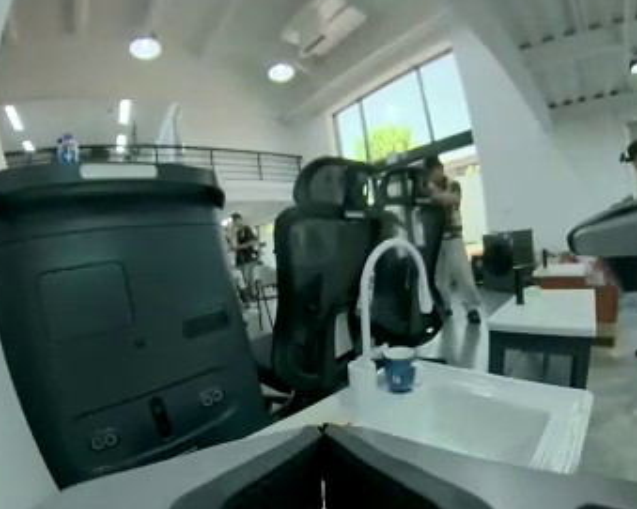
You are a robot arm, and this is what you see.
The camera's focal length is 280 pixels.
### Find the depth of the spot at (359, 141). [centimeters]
611.5 cm

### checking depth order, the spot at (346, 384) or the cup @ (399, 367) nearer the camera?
the cup @ (399, 367)

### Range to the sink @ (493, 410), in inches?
18.6 in

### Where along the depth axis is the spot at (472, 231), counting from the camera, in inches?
183.6 in

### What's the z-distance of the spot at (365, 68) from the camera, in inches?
204.3 in

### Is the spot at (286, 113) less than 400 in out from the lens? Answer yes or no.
yes

